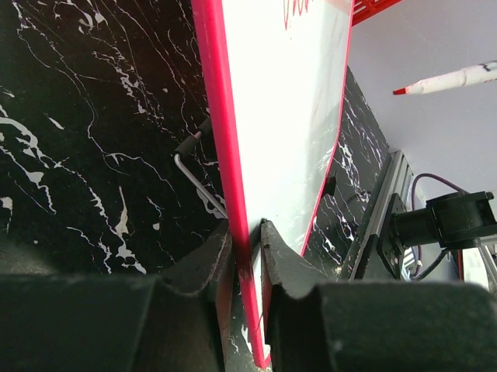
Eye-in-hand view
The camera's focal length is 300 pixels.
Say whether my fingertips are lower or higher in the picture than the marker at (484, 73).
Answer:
Lower
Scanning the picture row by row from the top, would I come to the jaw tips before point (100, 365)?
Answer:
Yes
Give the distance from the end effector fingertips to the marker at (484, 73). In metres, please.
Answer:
About 0.152 m
